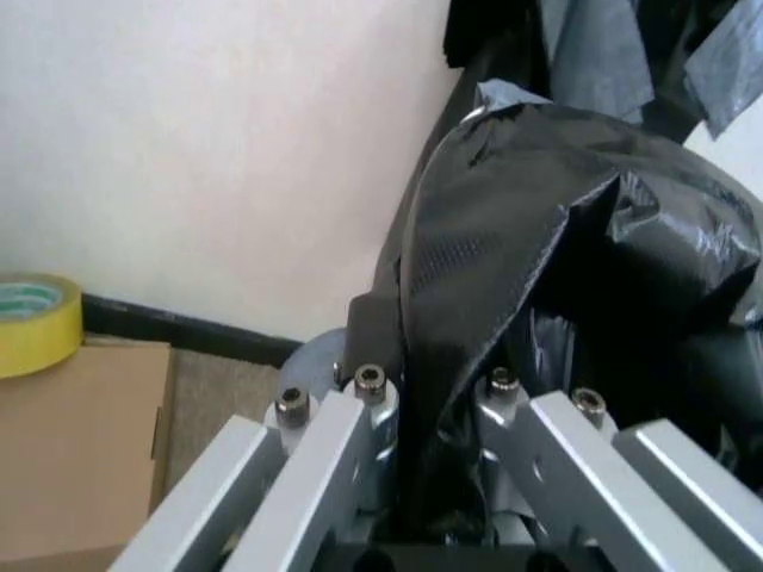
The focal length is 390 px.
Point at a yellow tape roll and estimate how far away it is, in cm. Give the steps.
Position in the image: (33, 319)
Endpoints: (42, 274), (42, 370)
Apparent size = 370 - 274 = 96 px
Real size ≈ 10.6 cm
Distance from the camera = focal length × real size / apparent size = 390 × 10.6 / 96 = 43.1 cm
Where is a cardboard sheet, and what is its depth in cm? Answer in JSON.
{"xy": [72, 441], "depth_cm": 40.4}
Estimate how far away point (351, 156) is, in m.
0.409
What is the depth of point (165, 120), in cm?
38.0
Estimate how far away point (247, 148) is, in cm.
39.9
